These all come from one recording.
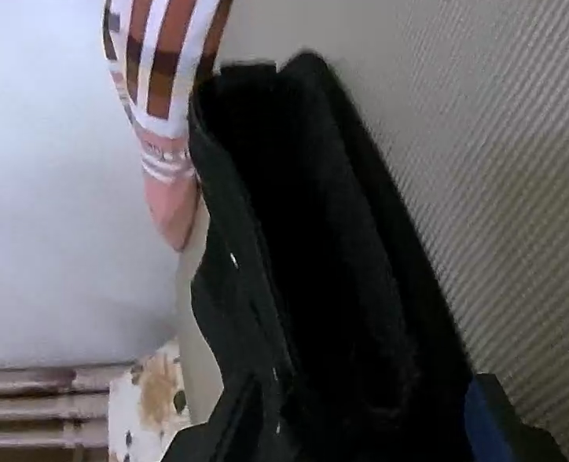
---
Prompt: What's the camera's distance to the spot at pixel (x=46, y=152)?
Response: 0.802 meters

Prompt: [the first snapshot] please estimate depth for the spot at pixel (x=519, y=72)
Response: 0.112 meters

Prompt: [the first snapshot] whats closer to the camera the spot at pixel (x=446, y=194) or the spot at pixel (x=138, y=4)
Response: the spot at pixel (x=446, y=194)

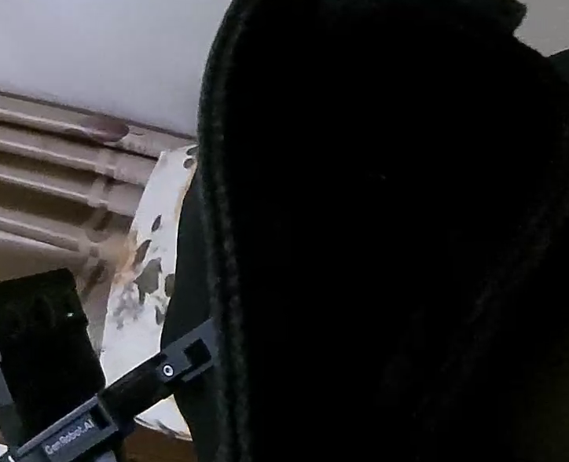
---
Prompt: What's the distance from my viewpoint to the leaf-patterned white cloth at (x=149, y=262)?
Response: 0.982 meters

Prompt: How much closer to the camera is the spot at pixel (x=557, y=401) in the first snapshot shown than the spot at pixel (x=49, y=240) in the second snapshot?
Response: 1.118 meters

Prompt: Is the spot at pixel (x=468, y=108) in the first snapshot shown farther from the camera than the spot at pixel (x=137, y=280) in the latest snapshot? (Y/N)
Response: N

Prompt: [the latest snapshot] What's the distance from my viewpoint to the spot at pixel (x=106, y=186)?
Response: 1.256 meters

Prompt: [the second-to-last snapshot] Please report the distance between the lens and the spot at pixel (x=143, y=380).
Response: 1.071 meters

